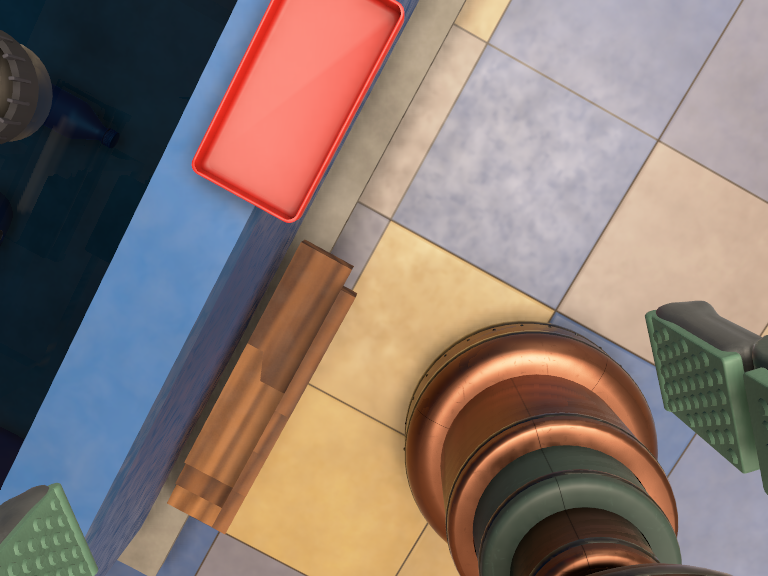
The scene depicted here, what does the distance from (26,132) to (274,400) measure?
84.1 centimetres

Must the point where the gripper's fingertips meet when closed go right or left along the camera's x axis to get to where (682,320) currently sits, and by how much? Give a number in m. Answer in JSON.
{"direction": "right", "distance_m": 0.067}

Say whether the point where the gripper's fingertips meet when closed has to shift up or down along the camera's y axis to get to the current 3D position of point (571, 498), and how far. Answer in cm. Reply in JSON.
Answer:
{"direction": "down", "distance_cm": 26.5}

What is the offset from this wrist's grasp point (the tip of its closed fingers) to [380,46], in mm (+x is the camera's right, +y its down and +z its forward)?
(1, -259, 495)

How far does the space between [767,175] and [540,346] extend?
63.1 cm

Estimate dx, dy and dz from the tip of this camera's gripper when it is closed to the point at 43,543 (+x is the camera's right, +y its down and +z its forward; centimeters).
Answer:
(-6.8, 1.8, -1.4)

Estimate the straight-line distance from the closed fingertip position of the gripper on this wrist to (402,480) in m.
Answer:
1.552

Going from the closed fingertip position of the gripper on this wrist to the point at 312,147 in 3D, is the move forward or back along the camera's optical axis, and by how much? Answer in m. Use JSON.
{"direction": "forward", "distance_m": 0.511}

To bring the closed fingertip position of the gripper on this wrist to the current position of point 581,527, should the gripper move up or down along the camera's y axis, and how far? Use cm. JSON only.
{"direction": "down", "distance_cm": 29.0}

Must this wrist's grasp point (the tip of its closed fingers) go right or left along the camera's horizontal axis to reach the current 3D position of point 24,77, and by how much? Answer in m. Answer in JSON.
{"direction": "left", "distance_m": 0.298}

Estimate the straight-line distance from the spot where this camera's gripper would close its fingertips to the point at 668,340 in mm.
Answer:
71

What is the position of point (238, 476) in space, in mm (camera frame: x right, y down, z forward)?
(-291, 377, 1434)

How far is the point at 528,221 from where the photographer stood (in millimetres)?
1559

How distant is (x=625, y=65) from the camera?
150.2cm

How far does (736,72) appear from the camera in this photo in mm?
1497

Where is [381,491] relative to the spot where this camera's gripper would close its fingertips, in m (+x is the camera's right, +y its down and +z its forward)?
(-0.001, 0.438, 1.502)

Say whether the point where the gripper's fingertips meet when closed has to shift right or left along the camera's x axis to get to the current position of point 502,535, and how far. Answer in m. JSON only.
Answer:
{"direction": "right", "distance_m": 0.176}

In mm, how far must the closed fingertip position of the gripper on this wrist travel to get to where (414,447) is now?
1323

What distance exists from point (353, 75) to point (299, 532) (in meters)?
1.296

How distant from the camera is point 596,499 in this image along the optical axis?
1.025 metres
